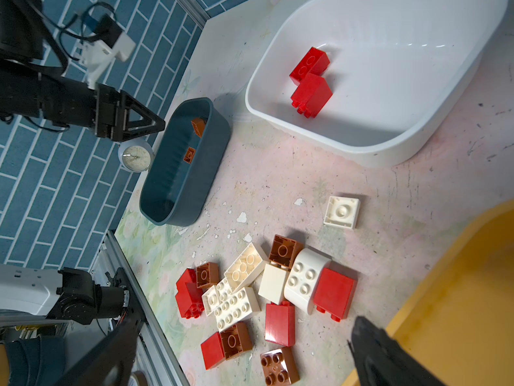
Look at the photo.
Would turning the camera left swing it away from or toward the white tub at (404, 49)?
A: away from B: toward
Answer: A: away from
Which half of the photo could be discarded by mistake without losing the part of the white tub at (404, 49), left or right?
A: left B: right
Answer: A: left
